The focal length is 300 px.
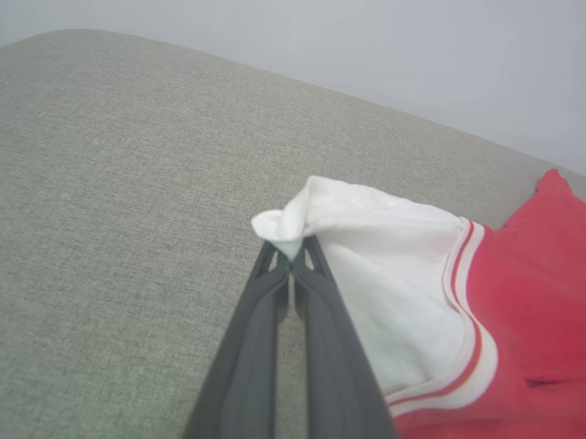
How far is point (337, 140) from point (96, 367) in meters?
0.255

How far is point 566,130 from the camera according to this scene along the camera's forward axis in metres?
0.592

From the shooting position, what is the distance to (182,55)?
0.369 meters

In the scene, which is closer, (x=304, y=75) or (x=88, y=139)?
(x=88, y=139)

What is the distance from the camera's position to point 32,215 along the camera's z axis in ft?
0.559

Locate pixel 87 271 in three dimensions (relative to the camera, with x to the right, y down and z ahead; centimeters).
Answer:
(-10.8, 2.7, 15.8)

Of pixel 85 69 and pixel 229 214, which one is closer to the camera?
pixel 229 214

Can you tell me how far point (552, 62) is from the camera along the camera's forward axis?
0.506m

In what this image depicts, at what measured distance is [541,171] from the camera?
37.5cm

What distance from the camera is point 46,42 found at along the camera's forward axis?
32.5 centimetres

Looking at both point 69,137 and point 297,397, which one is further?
point 69,137

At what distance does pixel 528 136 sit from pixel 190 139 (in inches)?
28.13

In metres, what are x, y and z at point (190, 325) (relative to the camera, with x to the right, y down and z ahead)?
(-0.052, 0.054, 0.153)

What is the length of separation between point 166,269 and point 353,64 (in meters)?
0.543

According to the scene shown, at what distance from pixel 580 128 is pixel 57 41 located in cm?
92.3

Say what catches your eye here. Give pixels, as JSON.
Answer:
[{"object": "white sleeve", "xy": [376, 267]}]

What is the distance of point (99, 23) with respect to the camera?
55.8cm

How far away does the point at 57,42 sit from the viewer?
1.074 ft
